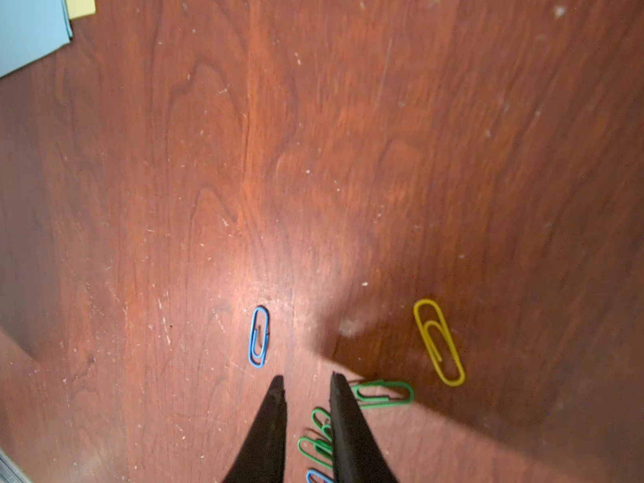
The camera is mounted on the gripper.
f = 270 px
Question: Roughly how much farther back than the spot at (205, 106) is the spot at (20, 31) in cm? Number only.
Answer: 3.0

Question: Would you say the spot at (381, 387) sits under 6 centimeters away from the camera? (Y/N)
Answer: N

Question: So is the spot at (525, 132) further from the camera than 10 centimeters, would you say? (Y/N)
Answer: N

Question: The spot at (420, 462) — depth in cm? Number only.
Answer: 10.1

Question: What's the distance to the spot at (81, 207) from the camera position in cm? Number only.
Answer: 14.5

